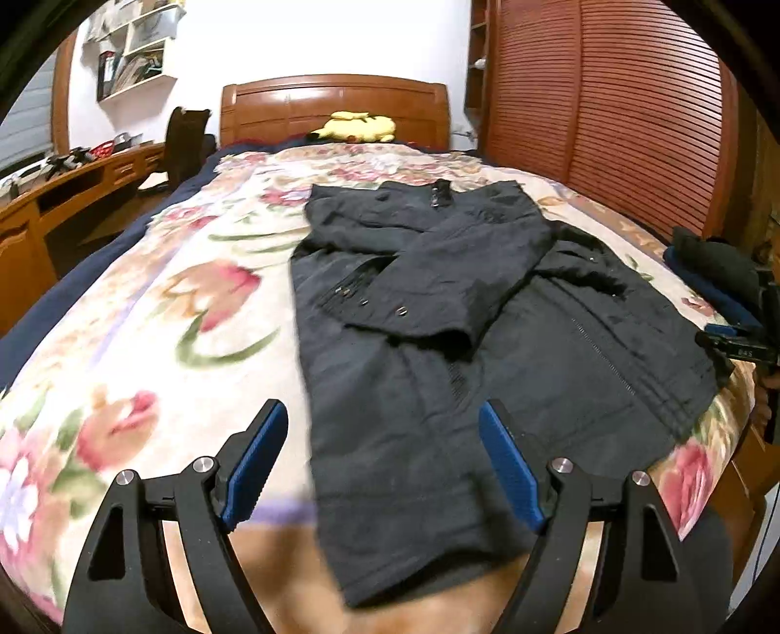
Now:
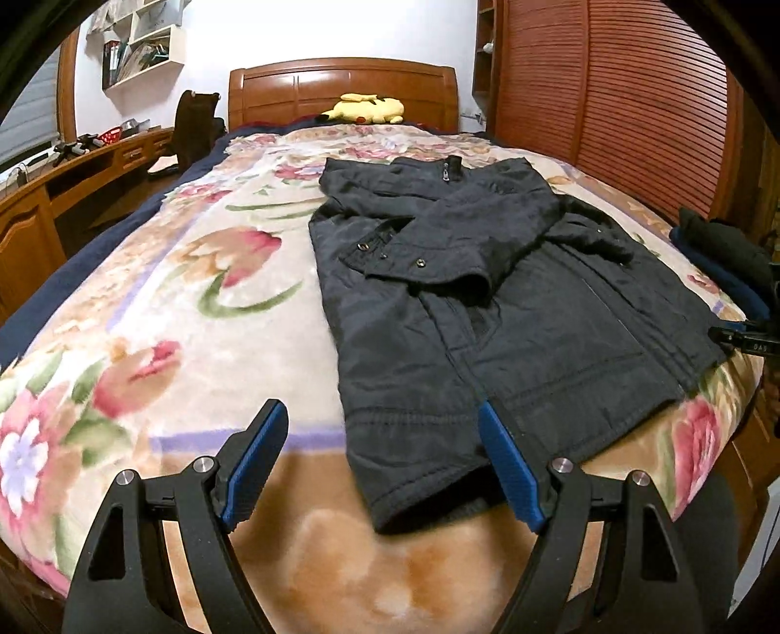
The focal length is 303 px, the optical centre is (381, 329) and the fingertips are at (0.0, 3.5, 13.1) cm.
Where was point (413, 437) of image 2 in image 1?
[381, 523]
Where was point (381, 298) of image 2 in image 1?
[358, 353]
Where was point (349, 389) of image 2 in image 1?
[318, 469]
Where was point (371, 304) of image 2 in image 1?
[346, 360]
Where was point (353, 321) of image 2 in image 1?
[326, 385]
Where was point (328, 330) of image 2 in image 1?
[303, 390]
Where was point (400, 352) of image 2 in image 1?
[375, 420]
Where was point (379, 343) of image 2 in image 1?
[352, 409]
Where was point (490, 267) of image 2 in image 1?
[473, 316]
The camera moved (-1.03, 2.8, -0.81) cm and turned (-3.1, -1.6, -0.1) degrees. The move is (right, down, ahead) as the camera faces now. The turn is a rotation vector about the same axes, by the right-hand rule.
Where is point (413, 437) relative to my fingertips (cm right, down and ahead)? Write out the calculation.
Match in image 1: (381, 523)
Lens distortion: too large to triangulate
Estimated depth ≈ 12.2 cm
Right of the camera ≈ 1.4 cm
Down from the camera ≈ 4.6 cm
From the fingertips = (right, down, depth) - fingertips = (1.4, 4.6, 12.2) - (0.0, 3.5, 13.1) = (1.4, 1.1, -0.9) cm
Between the fingers? yes
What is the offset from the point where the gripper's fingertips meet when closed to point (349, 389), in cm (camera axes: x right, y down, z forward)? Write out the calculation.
Match in image 1: (318, 469)
Lens distortion: too large to triangulate
Estimated depth ≈ 14.3 cm
Right of the camera = (x - centre x) * depth / focal length = (349 - 381) * 14.3 / 303 = -1.5 cm
Down from the camera = (y - centre y) * depth / focal length = (389 - 329) * 14.3 / 303 = 2.8 cm
From the fingertips = (right, down, depth) - fingertips = (-1.5, 2.8, 14.3) - (0.0, 3.5, 13.1) = (-1.5, -0.7, 1.2) cm
Between the fingers? maybe
